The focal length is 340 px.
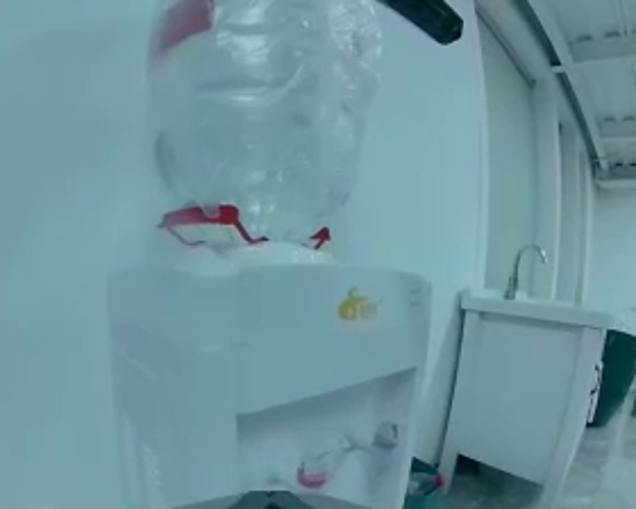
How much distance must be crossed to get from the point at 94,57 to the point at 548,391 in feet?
4.998

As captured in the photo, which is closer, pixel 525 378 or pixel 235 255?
pixel 235 255

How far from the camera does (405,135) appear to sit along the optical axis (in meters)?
1.034

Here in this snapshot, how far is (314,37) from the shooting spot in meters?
0.321

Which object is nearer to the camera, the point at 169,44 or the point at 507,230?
the point at 169,44

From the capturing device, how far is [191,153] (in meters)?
0.313

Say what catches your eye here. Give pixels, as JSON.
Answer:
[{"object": "bottled water dispenser", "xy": [264, 396]}]

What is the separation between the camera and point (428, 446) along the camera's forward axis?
122.7 cm

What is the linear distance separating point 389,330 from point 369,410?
3.96 inches

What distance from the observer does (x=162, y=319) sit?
24.4 centimetres

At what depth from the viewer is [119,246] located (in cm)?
48.4

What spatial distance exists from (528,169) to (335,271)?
2991 mm

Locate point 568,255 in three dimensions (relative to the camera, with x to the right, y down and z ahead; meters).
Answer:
(2.654, -0.075, 3.337)

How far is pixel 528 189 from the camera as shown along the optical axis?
263.4 cm

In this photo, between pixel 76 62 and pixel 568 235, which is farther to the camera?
pixel 568 235

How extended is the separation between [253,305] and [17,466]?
0.514 m

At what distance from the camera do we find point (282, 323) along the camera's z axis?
240mm

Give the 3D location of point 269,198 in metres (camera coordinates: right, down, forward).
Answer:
(-0.046, -0.055, 0.333)
